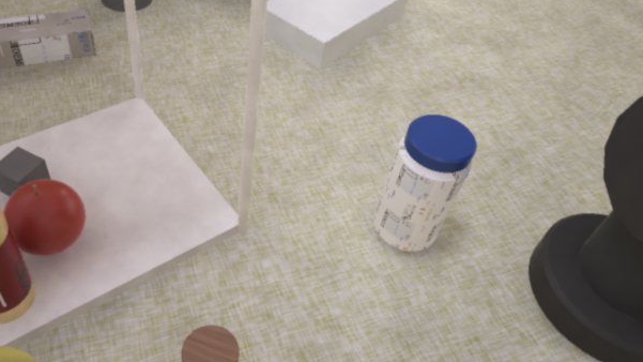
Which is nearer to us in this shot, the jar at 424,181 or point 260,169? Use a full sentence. In the depth comparison of the jar at 424,181 and point 260,169, the closer one is the jar at 424,181.
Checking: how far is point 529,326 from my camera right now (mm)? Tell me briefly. The distance between the lens and point 529,326 is 488 millimetres.
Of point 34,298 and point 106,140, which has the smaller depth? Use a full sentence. Weighing point 34,298 against point 106,140 for camera distance, the nearer is point 34,298.
